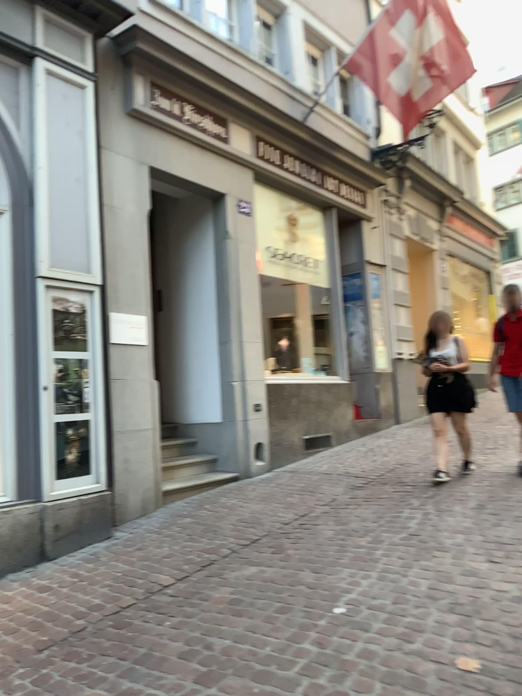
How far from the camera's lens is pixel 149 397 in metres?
4.99

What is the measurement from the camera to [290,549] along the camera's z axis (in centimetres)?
366

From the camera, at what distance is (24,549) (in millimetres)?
3891

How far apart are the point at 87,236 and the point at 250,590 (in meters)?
2.98

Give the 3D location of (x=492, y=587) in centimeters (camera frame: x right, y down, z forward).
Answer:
(113, 121, 281)

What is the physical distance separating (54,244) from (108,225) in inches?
23.8

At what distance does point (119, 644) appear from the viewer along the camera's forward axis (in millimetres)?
2646

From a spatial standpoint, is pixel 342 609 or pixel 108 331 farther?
pixel 108 331

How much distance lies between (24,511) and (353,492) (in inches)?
101

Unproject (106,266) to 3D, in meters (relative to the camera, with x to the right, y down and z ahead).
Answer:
(-1.29, -0.62, 4.84)

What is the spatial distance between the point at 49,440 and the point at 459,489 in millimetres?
3122

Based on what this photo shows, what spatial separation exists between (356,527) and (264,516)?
85cm

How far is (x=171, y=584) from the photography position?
130 inches

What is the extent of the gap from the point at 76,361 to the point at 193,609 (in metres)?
2.22

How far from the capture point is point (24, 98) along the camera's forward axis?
434cm

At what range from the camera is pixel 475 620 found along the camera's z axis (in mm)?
2514

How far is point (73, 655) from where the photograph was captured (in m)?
2.60

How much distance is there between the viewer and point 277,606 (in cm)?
283

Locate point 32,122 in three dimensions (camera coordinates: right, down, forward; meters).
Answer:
(-1.71, -1.64, 4.33)
